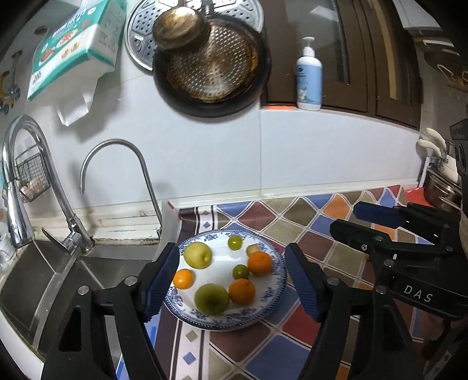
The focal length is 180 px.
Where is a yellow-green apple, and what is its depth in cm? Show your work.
Pixel: (198, 255)
Opposite edges: (197, 241), (197, 269)
Apparent size = 269 − 241 = 28 px
Physical size ≈ 4.8 cm
Depth = focal length × physical size ÷ apparent size = 180 × 4.8 ÷ 28 = 30.9 cm
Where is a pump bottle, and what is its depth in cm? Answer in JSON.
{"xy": [309, 76], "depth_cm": 29.9}
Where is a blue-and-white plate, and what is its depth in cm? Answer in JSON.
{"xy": [274, 295], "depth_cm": 23.4}
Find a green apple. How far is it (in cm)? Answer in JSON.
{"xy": [211, 298], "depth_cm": 21.0}
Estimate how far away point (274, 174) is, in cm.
40.7
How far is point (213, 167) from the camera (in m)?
0.389
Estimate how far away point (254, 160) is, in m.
0.387
